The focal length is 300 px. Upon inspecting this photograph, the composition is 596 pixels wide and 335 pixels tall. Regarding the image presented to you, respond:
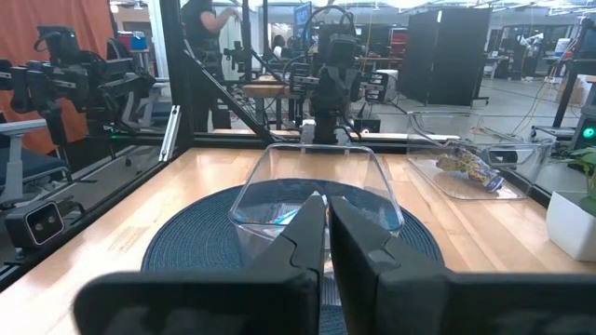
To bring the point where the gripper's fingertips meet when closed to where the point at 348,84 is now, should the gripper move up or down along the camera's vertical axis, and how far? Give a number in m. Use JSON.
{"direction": "up", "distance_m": 0.172}

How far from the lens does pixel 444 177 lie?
0.608m

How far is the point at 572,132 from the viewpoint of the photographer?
3.582m

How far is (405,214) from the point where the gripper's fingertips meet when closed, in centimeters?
40.2

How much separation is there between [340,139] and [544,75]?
489.0 cm

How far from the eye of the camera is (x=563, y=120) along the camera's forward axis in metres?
3.760

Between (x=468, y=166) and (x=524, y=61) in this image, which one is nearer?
(x=468, y=166)

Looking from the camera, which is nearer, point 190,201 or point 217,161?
point 190,201

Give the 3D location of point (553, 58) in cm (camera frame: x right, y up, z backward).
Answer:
(345.9, 145.3, -402.8)

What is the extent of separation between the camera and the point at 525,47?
4.206m

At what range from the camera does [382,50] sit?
183.00 inches

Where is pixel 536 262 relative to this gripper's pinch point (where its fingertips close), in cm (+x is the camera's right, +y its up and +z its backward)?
(28.6, -10.2, -26.0)

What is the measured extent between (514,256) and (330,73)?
0.402m

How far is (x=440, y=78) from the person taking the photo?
15.583ft

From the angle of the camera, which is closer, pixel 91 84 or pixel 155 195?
pixel 155 195

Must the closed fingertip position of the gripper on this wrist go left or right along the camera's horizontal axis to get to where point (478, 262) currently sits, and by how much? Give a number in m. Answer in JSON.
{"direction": "right", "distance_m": 0.213}

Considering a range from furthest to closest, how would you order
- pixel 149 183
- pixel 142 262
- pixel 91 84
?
1. pixel 91 84
2. pixel 149 183
3. pixel 142 262

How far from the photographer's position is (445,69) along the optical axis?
183.83 inches

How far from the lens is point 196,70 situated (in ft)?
2.423

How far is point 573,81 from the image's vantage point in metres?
3.533

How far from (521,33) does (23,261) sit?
217.40 inches

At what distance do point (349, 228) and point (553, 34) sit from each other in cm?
544.3

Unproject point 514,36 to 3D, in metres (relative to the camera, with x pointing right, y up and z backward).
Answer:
(3.087, 1.835, -4.240)

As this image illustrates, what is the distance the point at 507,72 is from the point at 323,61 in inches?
198.93

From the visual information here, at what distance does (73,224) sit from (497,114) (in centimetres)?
538.8

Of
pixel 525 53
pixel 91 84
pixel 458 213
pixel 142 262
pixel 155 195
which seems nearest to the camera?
pixel 142 262

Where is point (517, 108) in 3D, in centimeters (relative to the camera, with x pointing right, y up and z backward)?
(323.1, 84.3, -438.6)
